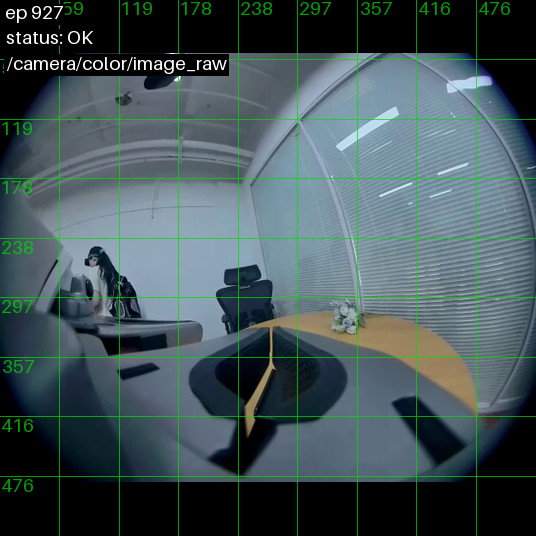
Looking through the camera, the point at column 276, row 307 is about 155 cm away.
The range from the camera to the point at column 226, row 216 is 165 cm.
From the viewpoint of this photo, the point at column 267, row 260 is 157 cm away.
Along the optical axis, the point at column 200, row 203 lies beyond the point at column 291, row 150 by 55 cm.
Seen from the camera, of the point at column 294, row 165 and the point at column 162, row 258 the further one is the point at column 162, row 258.
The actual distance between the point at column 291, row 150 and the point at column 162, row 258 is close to 177 cm.
